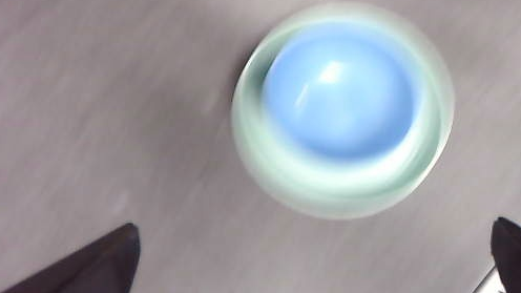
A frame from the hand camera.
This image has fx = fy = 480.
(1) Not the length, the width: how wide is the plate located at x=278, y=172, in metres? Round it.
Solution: Around 0.20 metres, I'd say.
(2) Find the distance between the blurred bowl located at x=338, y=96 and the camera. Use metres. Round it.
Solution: Roughly 0.47 metres from the viewpoint.
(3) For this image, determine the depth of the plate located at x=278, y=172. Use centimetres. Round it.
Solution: Around 45 centimetres.
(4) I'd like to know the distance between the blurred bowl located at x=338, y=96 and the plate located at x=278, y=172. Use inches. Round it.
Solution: 4 inches or so.
